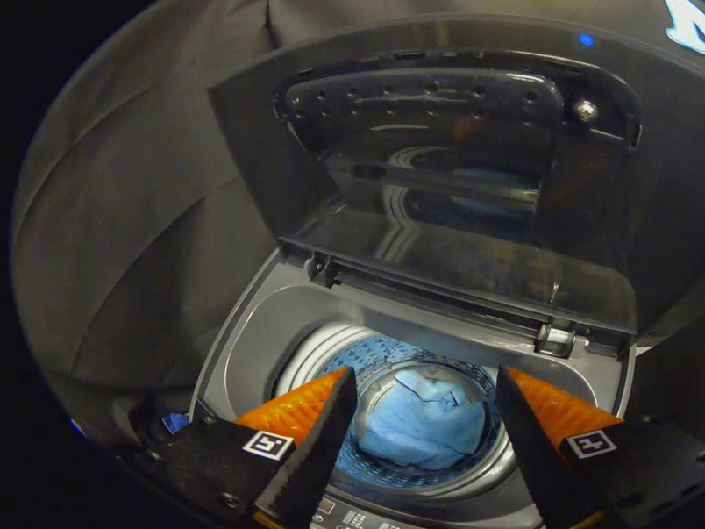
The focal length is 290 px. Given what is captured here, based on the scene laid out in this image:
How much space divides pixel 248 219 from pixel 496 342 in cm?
62.6

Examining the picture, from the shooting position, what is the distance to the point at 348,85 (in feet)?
0.37

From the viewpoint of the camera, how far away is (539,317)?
0.18 meters

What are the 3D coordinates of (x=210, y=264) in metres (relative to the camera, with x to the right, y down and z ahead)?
(-0.357, 0.001, 0.655)

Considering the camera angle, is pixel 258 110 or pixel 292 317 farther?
pixel 292 317

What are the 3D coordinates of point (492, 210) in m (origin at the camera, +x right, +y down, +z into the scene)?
(0.072, -0.033, 0.135)

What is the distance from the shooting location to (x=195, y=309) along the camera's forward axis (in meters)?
0.67

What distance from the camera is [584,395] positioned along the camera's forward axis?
0.484 ft

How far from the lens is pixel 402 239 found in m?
0.20

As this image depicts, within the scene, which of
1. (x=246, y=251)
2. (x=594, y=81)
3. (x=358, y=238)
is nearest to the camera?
(x=594, y=81)

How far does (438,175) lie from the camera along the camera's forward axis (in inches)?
5.37

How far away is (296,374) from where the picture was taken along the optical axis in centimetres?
31.4

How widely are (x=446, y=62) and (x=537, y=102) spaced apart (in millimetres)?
44

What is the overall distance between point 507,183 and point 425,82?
6.6 centimetres

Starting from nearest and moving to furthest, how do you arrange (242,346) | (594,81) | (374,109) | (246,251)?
(594,81) < (374,109) < (242,346) < (246,251)

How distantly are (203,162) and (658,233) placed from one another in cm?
70.1

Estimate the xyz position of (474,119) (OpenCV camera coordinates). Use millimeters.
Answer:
(46, -69, 96)

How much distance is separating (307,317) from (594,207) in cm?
29.5

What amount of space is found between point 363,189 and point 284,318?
198mm

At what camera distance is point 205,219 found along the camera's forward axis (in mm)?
598

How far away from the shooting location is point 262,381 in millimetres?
297

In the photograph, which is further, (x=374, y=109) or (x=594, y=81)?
(x=374, y=109)

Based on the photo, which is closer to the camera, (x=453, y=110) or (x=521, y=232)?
(x=453, y=110)
